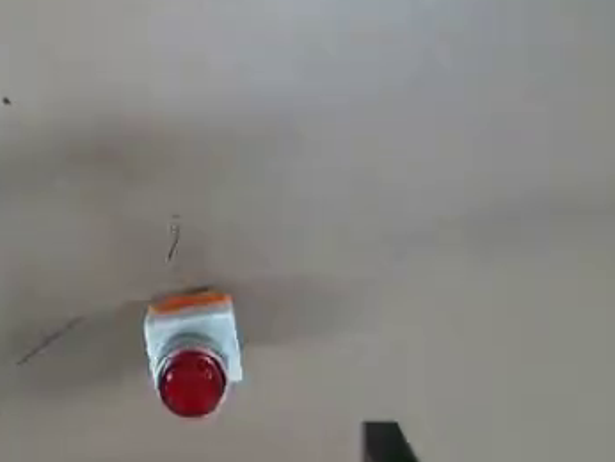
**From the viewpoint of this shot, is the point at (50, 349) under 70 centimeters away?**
Yes

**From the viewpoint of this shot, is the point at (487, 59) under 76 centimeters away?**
Yes

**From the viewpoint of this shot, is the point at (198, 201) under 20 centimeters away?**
No

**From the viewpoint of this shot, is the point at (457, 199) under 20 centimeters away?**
No

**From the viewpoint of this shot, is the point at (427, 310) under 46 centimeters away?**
Yes

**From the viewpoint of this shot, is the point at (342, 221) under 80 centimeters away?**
Yes

